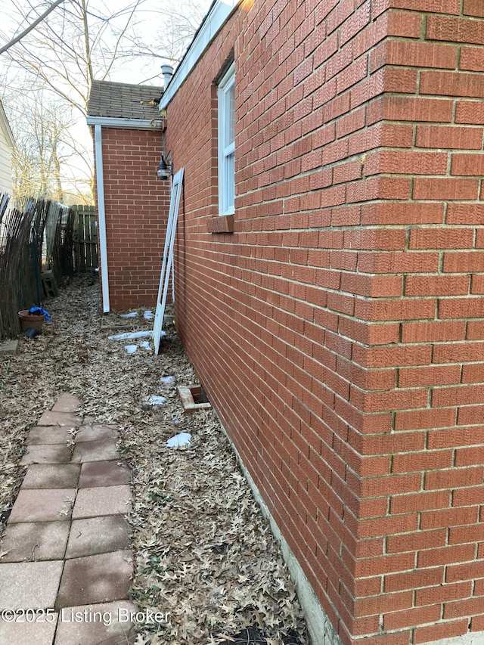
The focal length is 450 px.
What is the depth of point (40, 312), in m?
7.49
